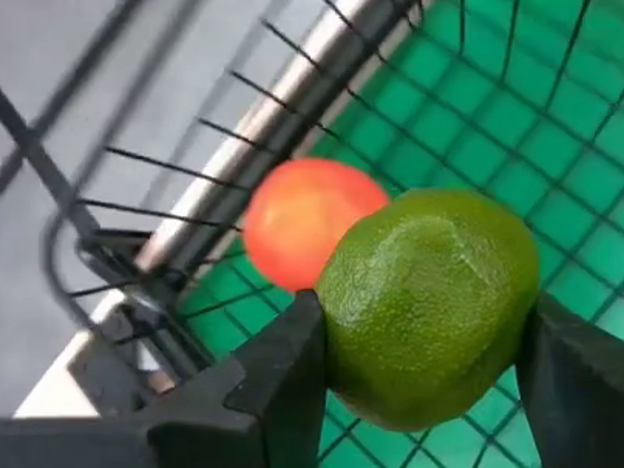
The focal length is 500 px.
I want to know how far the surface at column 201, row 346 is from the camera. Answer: 32.8cm.
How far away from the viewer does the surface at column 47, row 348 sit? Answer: 161.3cm.
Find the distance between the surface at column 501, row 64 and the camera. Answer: 25.6cm.
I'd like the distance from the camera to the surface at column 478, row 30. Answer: 26.2cm.
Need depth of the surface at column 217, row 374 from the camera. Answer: 7.1cm.
